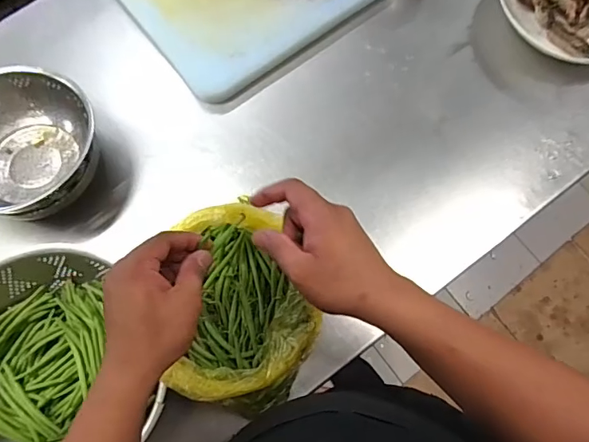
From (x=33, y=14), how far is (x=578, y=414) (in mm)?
957

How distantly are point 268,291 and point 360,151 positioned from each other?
28.3cm

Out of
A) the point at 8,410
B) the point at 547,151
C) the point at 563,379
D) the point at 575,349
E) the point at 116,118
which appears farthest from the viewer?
the point at 575,349

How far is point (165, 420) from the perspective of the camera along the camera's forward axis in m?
0.65

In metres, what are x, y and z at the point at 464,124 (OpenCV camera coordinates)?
(0.264, -0.146, 0.728)

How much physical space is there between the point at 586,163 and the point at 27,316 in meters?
0.83

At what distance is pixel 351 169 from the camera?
713 mm

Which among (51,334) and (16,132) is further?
(16,132)

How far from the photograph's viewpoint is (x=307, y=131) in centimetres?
73.5

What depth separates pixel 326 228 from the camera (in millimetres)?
400

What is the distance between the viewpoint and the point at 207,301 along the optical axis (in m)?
0.58

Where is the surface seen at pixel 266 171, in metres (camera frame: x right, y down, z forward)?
(-0.039, -0.070, 0.717)

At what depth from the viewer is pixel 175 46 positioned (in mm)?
789

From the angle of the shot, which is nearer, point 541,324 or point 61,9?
point 61,9

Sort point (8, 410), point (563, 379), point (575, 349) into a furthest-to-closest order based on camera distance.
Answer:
point (575, 349), point (8, 410), point (563, 379)

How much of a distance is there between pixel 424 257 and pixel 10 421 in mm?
590

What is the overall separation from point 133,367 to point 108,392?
0.03 metres

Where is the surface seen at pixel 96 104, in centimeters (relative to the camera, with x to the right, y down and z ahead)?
(-31.1, -18.1, 78.8)

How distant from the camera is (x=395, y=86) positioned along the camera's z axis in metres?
0.77

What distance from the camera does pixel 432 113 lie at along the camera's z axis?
73.5 centimetres

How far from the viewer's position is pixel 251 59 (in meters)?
0.77

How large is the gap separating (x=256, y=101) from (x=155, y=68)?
0.577 feet

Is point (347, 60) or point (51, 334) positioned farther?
point (347, 60)
